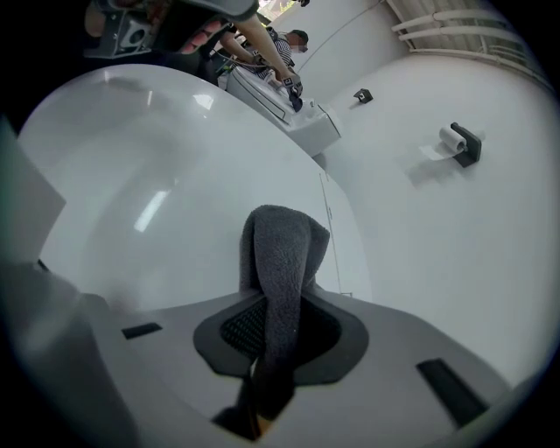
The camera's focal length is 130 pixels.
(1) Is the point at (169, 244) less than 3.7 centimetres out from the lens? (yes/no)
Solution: no
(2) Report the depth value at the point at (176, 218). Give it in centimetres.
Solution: 9.2 centimetres
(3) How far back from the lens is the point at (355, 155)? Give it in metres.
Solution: 0.721 metres
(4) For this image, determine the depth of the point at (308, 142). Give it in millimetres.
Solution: 687 millimetres
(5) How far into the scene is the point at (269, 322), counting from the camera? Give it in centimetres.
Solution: 8.2 centimetres
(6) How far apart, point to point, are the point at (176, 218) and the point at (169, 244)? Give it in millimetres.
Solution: 23 millimetres
